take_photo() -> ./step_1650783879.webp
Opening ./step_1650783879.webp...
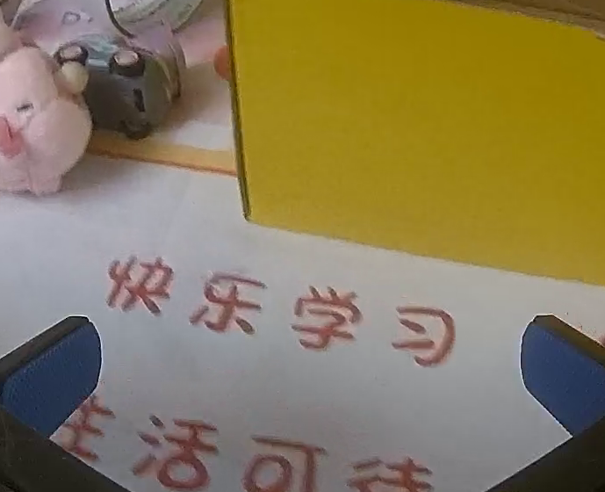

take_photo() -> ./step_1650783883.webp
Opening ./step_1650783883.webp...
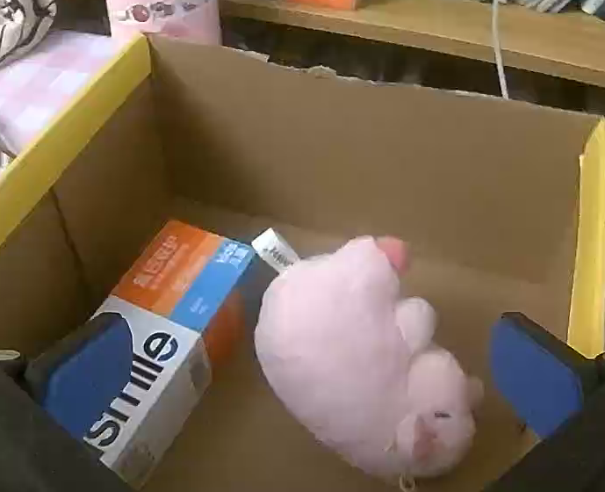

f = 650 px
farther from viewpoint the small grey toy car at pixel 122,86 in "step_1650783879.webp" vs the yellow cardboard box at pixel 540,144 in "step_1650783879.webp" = the small grey toy car
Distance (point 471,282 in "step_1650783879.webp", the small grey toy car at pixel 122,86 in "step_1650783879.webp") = 7 inches
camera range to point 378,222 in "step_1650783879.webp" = 10 inches
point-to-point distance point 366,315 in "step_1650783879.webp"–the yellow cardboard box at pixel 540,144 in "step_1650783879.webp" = 4 inches
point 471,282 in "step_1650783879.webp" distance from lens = 10 inches
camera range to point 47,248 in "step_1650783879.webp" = 11 inches
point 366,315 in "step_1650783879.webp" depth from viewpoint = 10 inches
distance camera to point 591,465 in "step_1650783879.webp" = 3 inches
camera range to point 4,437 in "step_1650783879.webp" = 3 inches
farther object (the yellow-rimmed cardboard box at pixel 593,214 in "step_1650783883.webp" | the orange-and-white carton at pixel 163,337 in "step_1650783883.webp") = the orange-and-white carton
